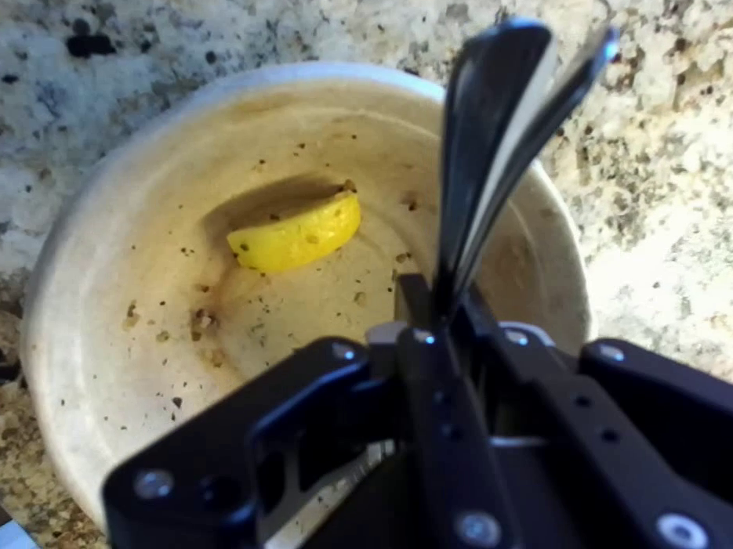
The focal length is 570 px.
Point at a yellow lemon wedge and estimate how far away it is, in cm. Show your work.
Location: (300, 232)
Edges: (238, 261), (360, 208)
Apparent size = sqrt((360 - 238)^2 + (261 - 208)^2) = 133 px
Real size ≈ 5.6 cm
Depth = focal length * real size / apparent size = 570 * 5.6 / 133 = 24.0 cm
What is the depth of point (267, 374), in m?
0.112
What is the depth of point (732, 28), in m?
0.272
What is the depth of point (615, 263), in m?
0.292
